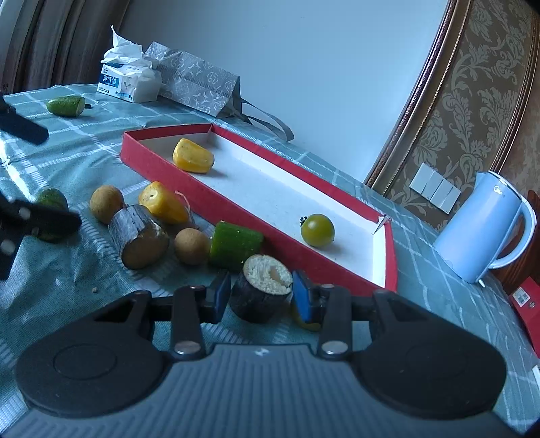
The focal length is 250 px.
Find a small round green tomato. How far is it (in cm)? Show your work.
Position in the image: (317, 230)
Edges: (312, 214), (322, 246)
Apparent size = √((322 − 312)² + (246 − 214)²) = 34 px
Actual size ≈ 3.4 cm
Distance = focal length × actual size / apparent size = 250 × 3.4 / 34 = 25.0 cm
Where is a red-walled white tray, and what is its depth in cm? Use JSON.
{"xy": [252, 187], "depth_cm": 32.0}
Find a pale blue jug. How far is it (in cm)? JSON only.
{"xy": [475, 236], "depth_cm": 38.7}
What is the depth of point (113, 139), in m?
0.289
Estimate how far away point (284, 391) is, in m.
0.042
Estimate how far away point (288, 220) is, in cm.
29.0
